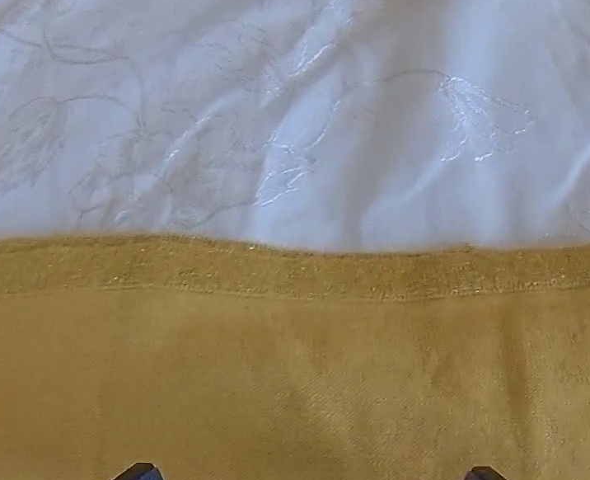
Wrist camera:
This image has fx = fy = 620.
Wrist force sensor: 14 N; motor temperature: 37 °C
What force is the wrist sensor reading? The wrist force sensor reads 14 N.
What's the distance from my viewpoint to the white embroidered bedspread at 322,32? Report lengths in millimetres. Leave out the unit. 247
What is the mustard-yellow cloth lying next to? The mustard-yellow cloth is next to a white fabric with an embroidered pattern.
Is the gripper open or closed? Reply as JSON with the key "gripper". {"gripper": "open"}
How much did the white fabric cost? The photo can't show what the white fabric cost, so I can't tell.
